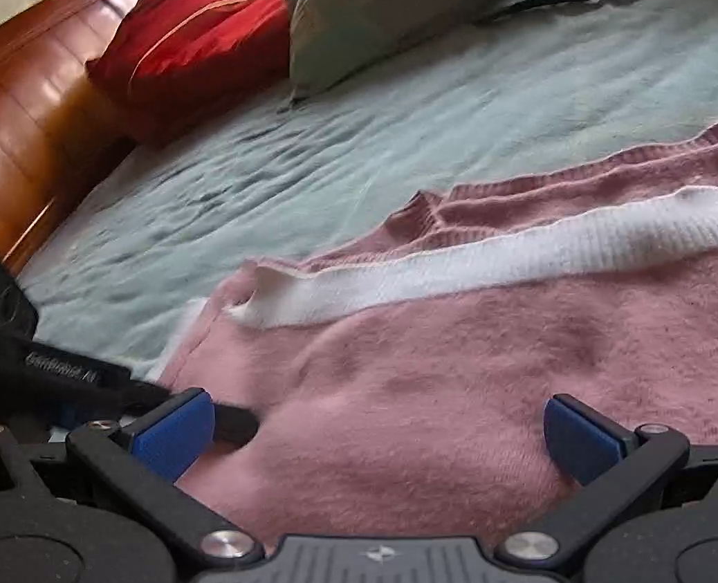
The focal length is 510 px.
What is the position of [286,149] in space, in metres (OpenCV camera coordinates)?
(-0.079, -0.154, 0.542)

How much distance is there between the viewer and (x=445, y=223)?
268 mm

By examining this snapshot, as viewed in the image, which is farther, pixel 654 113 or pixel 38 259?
pixel 38 259

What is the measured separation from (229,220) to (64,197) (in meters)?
0.930

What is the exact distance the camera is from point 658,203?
0.177 meters

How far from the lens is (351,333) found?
0.739 ft

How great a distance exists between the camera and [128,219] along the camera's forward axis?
28.03 inches

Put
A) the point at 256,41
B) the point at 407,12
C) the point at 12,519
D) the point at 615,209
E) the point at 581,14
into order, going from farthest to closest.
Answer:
the point at 256,41 → the point at 407,12 → the point at 581,14 → the point at 615,209 → the point at 12,519

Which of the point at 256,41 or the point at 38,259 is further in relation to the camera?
the point at 38,259

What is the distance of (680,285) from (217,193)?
495mm

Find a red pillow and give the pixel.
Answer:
[190,23]

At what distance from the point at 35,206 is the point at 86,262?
59.9 centimetres

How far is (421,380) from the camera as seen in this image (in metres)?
0.185

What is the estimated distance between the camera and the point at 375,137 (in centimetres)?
43.9

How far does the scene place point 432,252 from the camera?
0.796 ft

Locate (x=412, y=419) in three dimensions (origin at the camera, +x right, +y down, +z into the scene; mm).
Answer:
(18, 44, 174)

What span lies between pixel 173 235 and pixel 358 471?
42.4 centimetres

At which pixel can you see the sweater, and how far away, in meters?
(467, 355), 0.182 meters

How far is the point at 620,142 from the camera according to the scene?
24.8 centimetres
